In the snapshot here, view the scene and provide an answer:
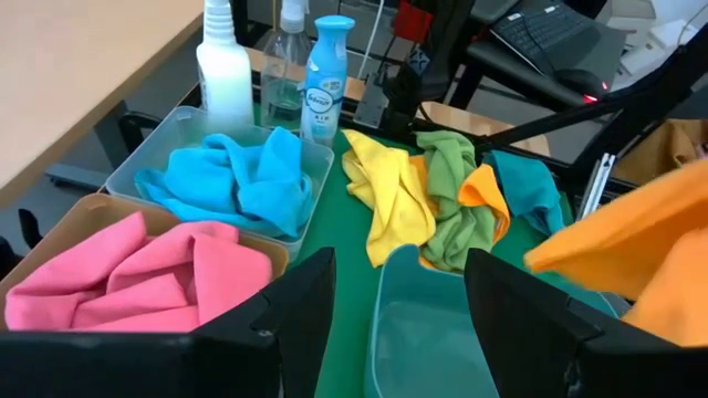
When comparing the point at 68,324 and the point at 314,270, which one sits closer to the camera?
the point at 314,270

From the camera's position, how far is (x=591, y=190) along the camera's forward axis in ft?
2.084

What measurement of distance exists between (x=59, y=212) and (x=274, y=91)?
3.883ft

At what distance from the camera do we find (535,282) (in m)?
0.078

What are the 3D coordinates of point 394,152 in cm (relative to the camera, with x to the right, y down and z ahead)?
(5.9, -8.1, 57.4)

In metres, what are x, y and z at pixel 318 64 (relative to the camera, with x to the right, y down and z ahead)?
(-0.053, -0.188, 0.486)

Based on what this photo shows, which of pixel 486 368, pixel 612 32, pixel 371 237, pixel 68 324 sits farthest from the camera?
pixel 612 32

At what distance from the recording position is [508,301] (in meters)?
0.076

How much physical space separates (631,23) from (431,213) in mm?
3067

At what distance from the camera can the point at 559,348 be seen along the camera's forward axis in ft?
0.196

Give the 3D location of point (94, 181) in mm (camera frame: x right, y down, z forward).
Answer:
(-991, -79, 1337)

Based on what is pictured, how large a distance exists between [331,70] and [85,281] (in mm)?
379

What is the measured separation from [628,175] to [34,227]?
1884 mm

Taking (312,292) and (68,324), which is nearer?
(312,292)

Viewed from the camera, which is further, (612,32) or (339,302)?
(612,32)

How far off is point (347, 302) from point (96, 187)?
1302 mm

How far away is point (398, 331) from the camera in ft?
1.505

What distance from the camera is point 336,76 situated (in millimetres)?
498

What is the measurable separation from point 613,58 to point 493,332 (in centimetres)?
122.6

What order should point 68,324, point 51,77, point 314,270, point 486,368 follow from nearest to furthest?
point 314,270 → point 68,324 → point 486,368 → point 51,77

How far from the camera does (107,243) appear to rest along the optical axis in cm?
39.1

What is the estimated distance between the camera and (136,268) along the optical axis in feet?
1.199

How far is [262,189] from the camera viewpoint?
0.424 meters
